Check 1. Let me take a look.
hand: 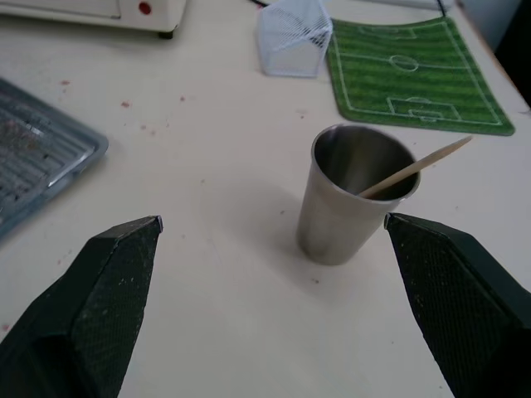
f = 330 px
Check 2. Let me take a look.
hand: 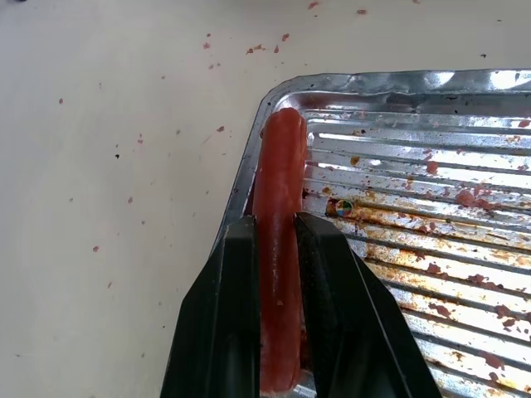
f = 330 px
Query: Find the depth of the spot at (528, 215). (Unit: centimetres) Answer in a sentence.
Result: The camera sees the spot at (528, 215) at a depth of 10.8 cm.
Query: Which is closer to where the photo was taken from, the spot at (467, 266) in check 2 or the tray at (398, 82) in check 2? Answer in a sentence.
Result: Of the spot at (467, 266) in check 2 and the tray at (398, 82) in check 2, the shallower in depth is the spot at (467, 266) in check 2.
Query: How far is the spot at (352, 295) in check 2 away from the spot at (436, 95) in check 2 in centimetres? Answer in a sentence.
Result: Measured point to point, the spot at (352, 295) in check 2 and the spot at (436, 95) in check 2 are 10.2 cm apart.
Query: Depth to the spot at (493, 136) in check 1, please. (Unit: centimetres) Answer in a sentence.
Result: The distance from the camera to the spot at (493, 136) in check 1 is 37.7 cm.
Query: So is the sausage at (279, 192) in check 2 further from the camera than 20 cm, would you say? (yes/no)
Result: No
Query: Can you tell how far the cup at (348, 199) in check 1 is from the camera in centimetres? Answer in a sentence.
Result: The camera sees the cup at (348, 199) in check 1 at a depth of 19.2 cm.
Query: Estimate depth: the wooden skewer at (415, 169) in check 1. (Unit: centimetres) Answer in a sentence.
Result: The estimated depth of the wooden skewer at (415, 169) in check 1 from the camera is 19.2 cm.
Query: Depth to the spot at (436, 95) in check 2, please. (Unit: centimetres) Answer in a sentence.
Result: The spot at (436, 95) in check 2 appears at a camera distance of 12.8 cm.
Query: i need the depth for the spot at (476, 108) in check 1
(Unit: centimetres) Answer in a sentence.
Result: From the lens, the spot at (476, 108) in check 1 is about 40.2 cm away.
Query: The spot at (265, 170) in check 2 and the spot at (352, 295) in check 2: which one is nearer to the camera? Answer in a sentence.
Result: Of the spot at (265, 170) in check 2 and the spot at (352, 295) in check 2, the shallower in depth is the spot at (352, 295) in check 2.
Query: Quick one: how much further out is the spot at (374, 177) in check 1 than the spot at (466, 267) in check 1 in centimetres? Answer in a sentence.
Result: Behind the spot at (466, 267) in check 1, at a greater camera distance, sits the spot at (374, 177) in check 1, by 16.0 cm.
